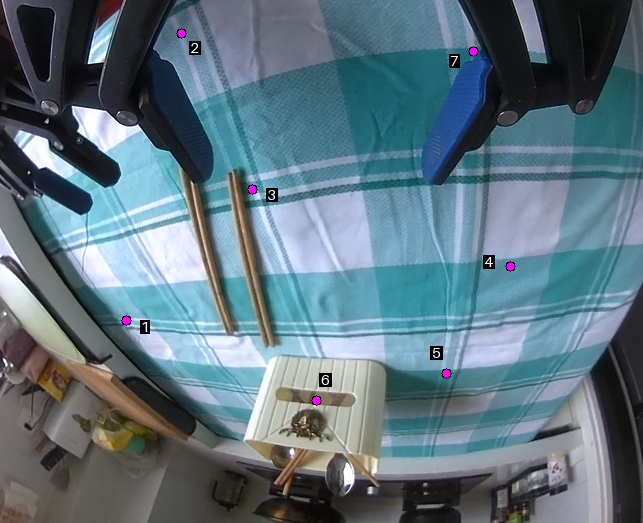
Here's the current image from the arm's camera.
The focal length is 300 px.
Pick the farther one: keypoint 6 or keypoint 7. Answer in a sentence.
Of keypoint 6 and keypoint 7, the one with the larger depth is keypoint 6.
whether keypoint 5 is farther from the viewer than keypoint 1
No.
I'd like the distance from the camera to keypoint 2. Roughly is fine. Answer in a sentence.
From where the picture was taken, keypoint 2 is about 15 centimetres away.
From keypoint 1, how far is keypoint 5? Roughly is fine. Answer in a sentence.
Going straight from keypoint 1 to keypoint 5 covers 51 centimetres.
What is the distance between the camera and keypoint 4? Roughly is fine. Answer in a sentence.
The camera sees keypoint 4 at a depth of 24 centimetres.
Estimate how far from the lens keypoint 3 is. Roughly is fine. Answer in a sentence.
Judging by eye, keypoint 3 is 24 centimetres from the camera.
